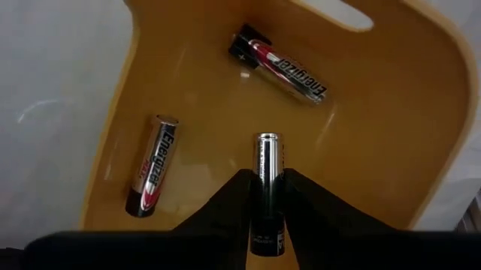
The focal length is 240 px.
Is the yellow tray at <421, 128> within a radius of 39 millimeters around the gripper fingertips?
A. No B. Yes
A
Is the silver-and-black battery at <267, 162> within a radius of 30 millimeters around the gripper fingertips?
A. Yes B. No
A
